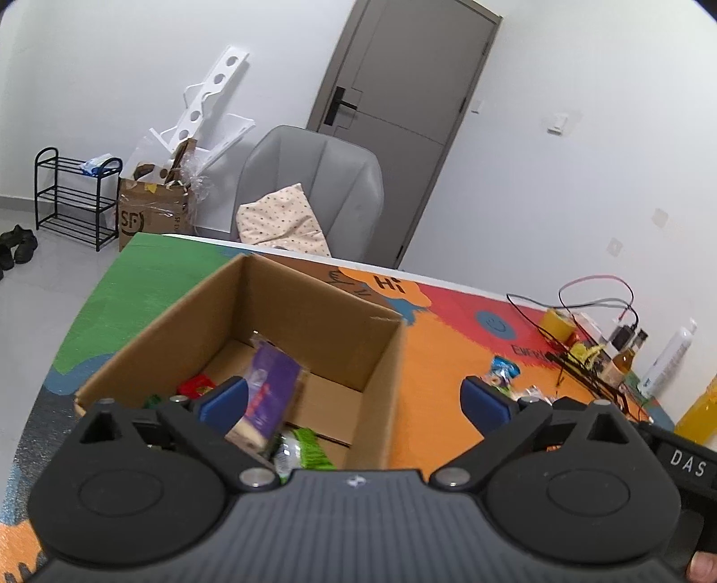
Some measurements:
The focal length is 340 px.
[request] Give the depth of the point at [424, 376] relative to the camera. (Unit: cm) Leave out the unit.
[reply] 40.5
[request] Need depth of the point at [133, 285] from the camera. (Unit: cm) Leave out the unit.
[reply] 34.7
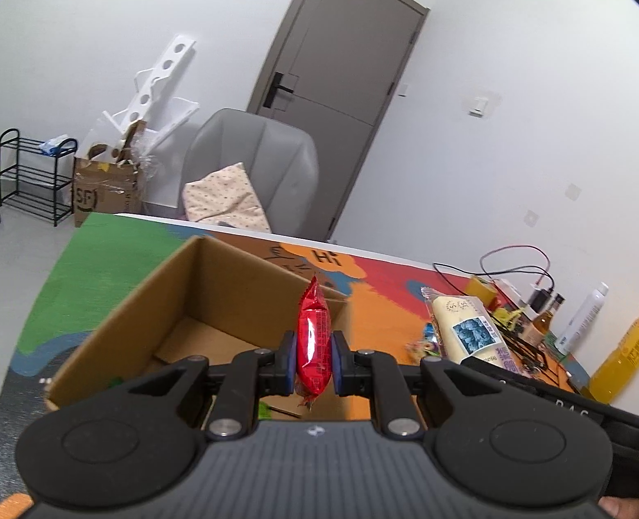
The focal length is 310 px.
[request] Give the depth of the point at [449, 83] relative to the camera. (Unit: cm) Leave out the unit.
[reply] 140.4
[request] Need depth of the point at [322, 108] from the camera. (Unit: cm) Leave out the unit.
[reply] 184.9
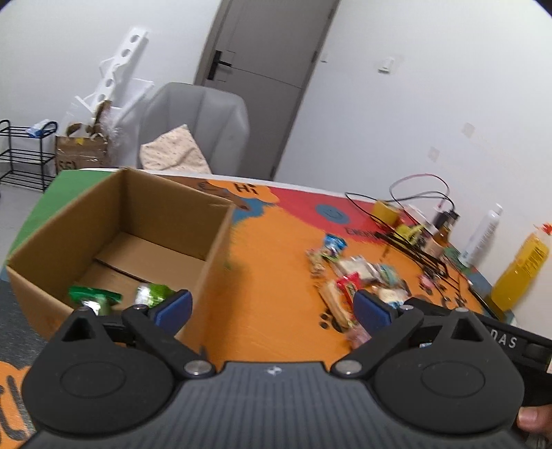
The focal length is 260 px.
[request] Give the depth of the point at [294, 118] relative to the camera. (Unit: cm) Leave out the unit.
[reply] 207.9
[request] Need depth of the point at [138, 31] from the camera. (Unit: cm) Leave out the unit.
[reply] 119.3
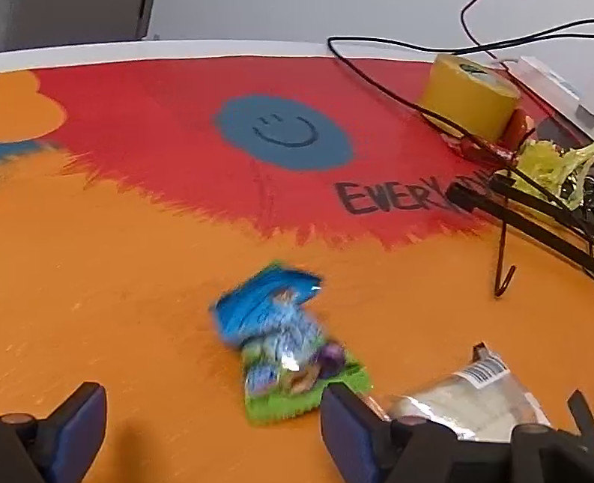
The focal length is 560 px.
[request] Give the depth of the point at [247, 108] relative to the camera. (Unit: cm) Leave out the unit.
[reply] 38.1
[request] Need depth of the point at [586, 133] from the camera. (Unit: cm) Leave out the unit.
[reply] 62.3
